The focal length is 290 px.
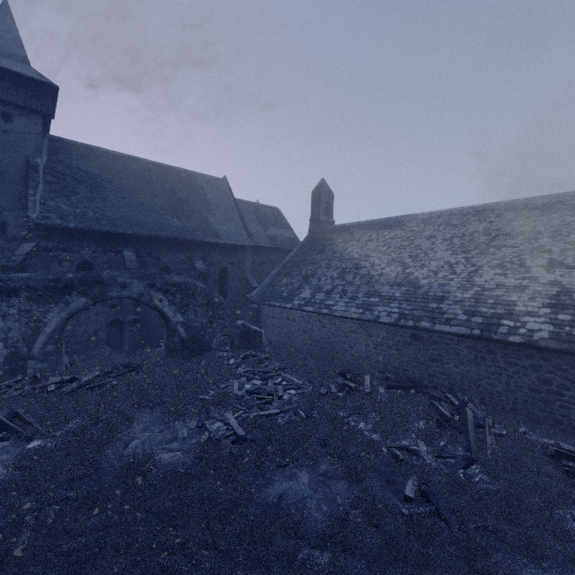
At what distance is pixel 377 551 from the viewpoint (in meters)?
4.75

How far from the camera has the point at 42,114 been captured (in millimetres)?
16625

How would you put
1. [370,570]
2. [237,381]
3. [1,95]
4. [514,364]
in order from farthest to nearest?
[1,95] → [237,381] → [514,364] → [370,570]

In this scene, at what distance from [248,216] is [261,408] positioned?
1912 cm

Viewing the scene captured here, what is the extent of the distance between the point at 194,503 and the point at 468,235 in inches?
628

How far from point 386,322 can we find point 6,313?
15.7 meters

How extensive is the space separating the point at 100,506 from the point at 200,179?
2312 cm

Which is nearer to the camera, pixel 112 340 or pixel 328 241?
pixel 112 340

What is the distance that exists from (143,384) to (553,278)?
16023mm

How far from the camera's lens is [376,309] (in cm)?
1410

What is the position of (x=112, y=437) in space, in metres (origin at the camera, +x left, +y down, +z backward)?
(5.07, 4.36, -8.34)

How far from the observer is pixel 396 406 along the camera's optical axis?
32.1ft

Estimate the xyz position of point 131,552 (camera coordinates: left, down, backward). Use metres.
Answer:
(2.51, 4.27, -4.62)

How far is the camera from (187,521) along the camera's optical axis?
17.2 feet

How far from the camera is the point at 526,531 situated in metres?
5.33

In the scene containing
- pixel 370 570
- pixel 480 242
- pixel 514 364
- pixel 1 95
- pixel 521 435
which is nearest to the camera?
pixel 370 570

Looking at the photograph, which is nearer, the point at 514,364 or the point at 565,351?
the point at 565,351

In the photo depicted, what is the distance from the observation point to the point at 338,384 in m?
11.9

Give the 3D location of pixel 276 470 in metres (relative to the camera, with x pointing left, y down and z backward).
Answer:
(0.28, 4.55, -7.16)

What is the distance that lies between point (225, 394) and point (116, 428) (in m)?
3.45

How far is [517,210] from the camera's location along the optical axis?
47.5 feet

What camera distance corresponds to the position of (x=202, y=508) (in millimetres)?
5512
